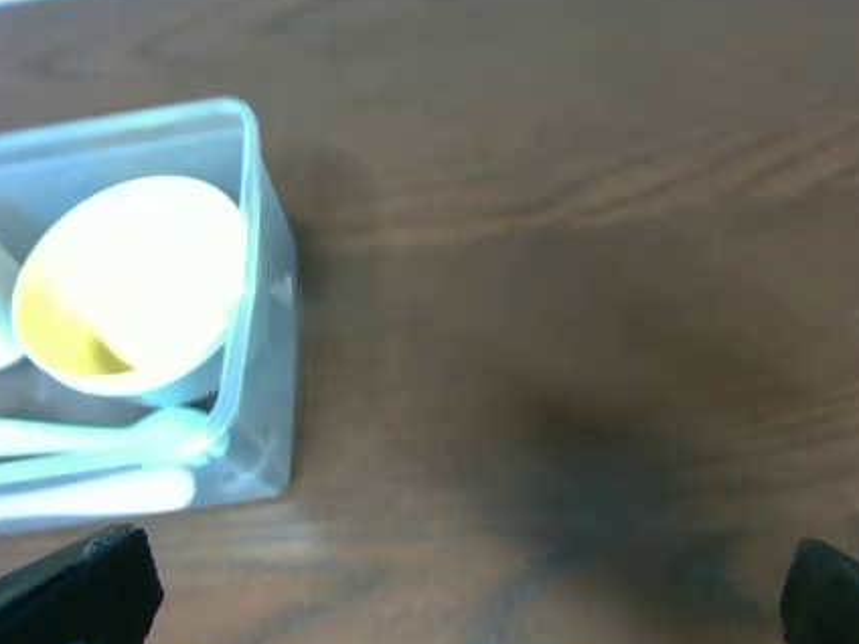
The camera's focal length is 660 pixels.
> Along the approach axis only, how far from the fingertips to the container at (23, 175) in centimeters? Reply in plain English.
The approach depth from the fingertips to the container at (23, 175) is about 26.8 cm.
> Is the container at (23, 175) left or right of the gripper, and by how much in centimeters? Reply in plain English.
Lining my fingers up with the container at (23, 175) takes a sideways move of 22.6 cm left.
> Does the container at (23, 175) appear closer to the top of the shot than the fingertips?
Yes.
